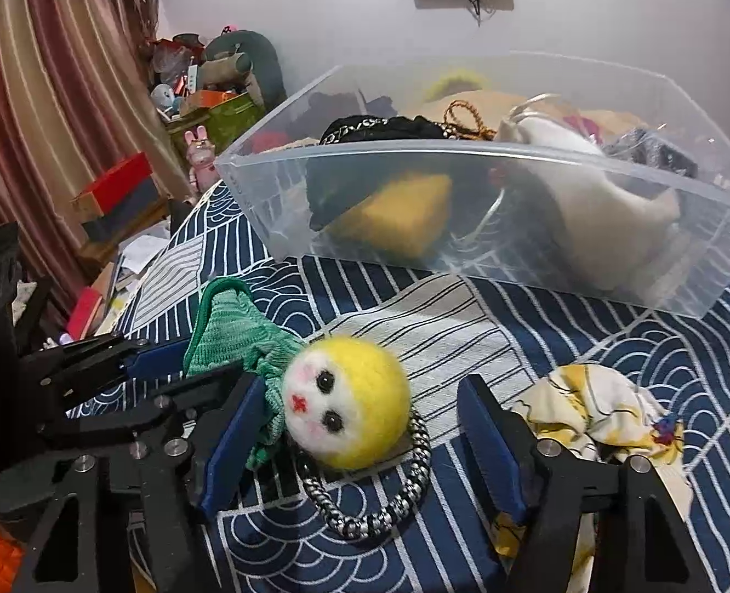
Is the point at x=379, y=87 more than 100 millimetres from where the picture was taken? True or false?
True.
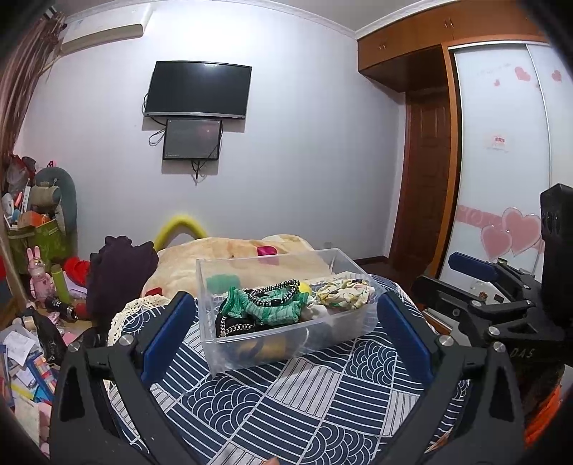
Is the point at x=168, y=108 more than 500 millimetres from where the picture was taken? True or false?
True.
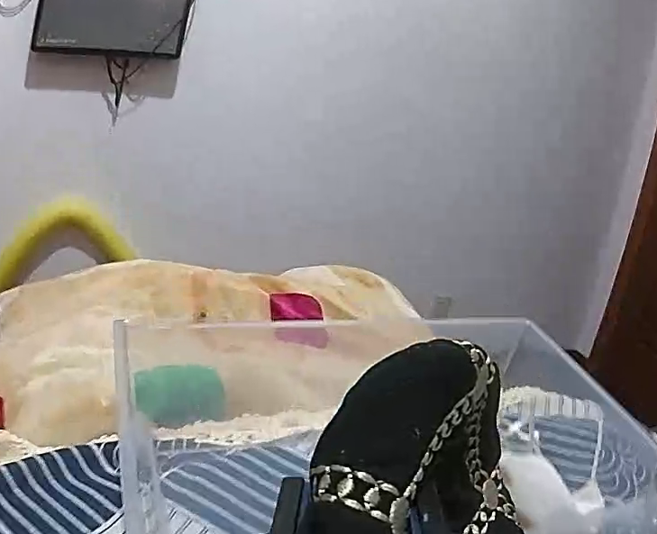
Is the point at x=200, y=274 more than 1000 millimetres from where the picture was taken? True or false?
False.
